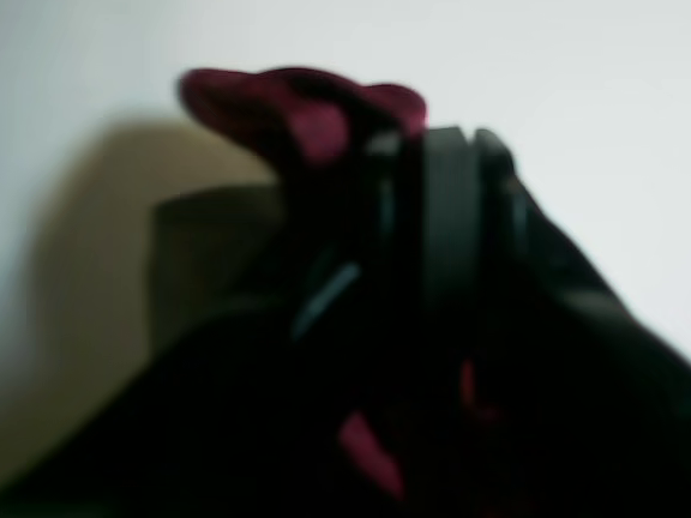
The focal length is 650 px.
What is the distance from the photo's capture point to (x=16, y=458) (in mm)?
162

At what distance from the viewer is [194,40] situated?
0.706 ft

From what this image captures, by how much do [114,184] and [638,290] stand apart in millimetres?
173

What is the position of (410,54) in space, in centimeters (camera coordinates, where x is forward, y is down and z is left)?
(23.5, -7.6, -2.4)

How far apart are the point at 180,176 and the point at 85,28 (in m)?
0.058

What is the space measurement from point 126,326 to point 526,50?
17.8 cm

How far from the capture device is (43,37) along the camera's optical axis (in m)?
0.203

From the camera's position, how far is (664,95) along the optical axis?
0.260 m

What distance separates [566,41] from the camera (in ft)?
0.846

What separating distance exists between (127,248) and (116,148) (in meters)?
0.032

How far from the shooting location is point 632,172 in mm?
240

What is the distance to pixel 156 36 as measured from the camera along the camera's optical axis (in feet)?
0.696

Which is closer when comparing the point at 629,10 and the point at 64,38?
the point at 64,38

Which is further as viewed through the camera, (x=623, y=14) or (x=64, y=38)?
(x=623, y=14)

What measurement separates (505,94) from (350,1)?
0.067 meters

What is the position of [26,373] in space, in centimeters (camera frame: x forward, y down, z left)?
(16.9, 2.7, 7.6)

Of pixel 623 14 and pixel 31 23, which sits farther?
pixel 623 14

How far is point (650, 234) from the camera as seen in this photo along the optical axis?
0.757 feet

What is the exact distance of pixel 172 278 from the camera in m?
0.182

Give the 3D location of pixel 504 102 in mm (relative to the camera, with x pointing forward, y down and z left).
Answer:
(237, -59, -60)

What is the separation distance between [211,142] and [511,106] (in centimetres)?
11.1
